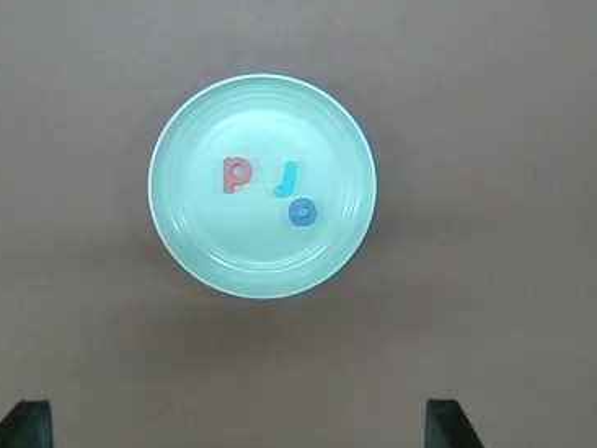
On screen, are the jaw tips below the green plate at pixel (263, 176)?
yes
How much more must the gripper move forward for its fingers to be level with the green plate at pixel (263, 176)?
40.4 cm
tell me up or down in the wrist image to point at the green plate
up
